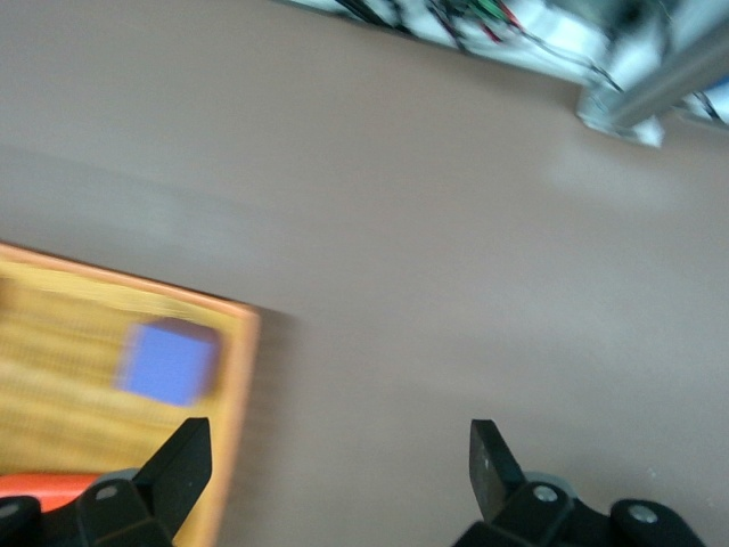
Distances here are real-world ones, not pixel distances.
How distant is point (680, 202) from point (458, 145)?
0.793 ft

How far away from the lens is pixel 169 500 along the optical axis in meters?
0.120

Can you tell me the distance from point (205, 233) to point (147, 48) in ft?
0.666

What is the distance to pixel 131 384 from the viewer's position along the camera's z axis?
378 millimetres

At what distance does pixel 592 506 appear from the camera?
44.8cm

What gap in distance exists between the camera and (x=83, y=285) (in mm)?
408

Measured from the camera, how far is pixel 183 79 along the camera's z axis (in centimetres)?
45.4

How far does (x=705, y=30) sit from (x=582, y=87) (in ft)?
0.517

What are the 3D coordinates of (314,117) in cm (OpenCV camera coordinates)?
(-5.5, -16.6, 45.5)

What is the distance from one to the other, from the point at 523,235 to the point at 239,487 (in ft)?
1.262

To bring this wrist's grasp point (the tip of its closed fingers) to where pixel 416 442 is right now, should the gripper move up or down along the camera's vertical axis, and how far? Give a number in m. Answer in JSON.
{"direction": "down", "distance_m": 0.104}

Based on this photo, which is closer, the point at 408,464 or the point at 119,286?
the point at 119,286

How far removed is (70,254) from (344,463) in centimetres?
35.1

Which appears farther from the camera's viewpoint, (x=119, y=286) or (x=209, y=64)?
(x=209, y=64)

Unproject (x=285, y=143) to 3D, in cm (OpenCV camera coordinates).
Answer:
(-8.5, -13.9, 45.4)

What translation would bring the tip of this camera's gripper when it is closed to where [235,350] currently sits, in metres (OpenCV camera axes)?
(-0.110, 0.003, 0.237)

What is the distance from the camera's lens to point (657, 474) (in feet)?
1.480

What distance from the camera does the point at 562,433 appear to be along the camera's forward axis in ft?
1.477

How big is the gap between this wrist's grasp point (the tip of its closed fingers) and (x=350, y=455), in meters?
0.303

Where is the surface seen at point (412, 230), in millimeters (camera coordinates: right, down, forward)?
(46, -49, 453)

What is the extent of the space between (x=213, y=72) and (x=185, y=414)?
35.0cm

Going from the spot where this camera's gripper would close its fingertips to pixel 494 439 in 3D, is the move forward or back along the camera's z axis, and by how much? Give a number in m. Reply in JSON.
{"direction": "back", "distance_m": 0.032}

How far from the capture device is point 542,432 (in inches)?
17.71

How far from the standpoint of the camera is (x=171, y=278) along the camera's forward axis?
447 millimetres
